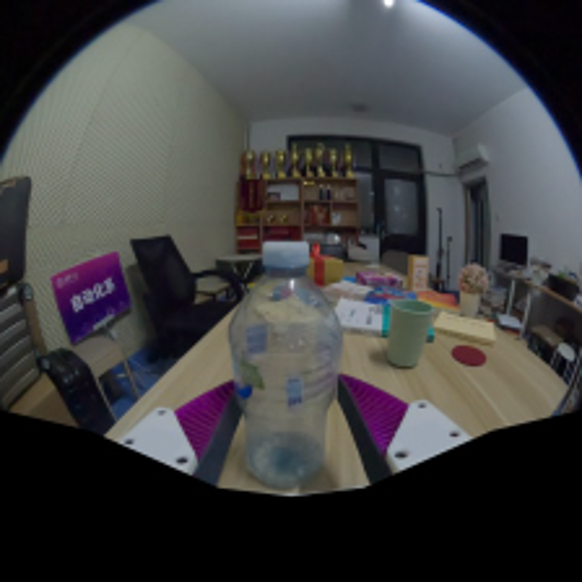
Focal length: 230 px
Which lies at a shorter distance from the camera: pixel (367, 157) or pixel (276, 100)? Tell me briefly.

It looks like pixel (276, 100) is nearer.

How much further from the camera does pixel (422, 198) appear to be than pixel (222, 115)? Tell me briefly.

It's 0.94m farther away.

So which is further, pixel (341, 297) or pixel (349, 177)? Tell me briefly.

It's pixel (349, 177).

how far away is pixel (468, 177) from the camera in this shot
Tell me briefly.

Estimated at 2.53m.

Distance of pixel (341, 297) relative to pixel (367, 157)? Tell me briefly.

It's about 3.49m.

